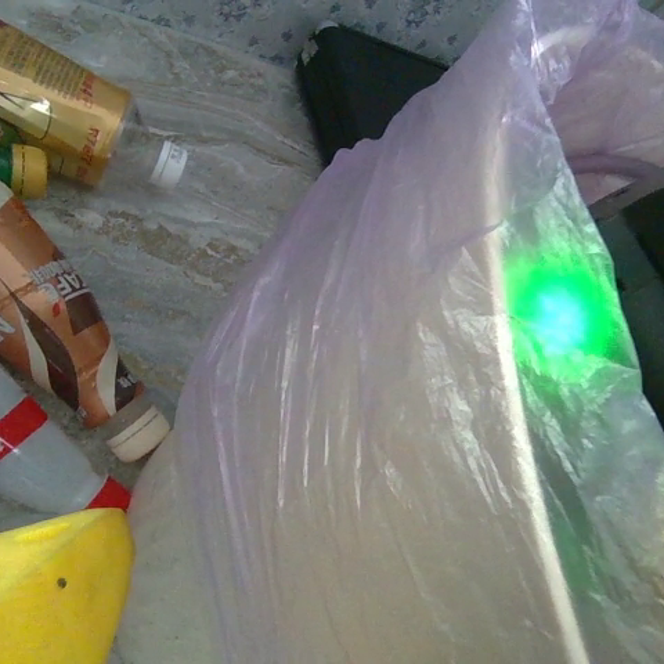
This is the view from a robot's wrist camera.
Distance from the fingertips to the red label at pixel (25,418): 0.233m.
The horizontal offset in the image from the tool tip to the bottle at pixel (10,287) is 0.180m to the left.
Depth-wise, along the approach, the bottle at pixel (10,287) lies in front of the fingers by 0.174m.
